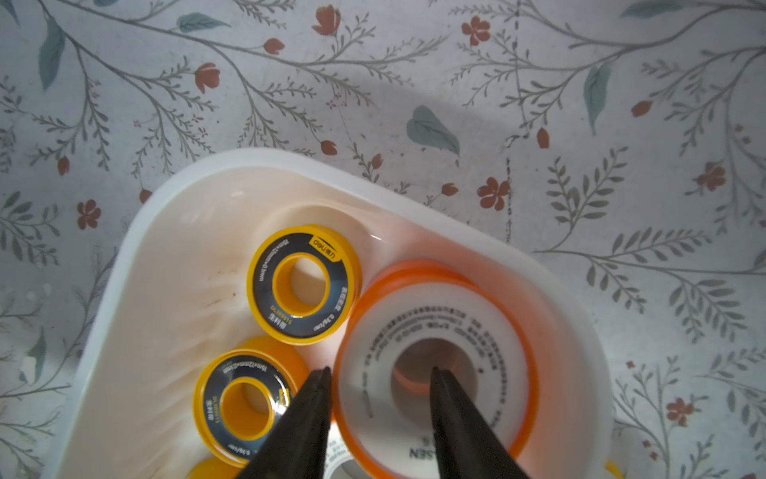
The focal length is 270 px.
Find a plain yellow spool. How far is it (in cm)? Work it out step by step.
Position in the image: (293, 321)
Edges: (247, 285), (360, 285)
Span in pixels = 360 - 247 = 113 px
Physical span: about 5.7 cm
Depth = focal length * physical span / span in pixels = 270 * 5.7 / 113 = 13.6 cm
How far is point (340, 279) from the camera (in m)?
0.13
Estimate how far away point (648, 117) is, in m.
0.14
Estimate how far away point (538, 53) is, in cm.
14.2
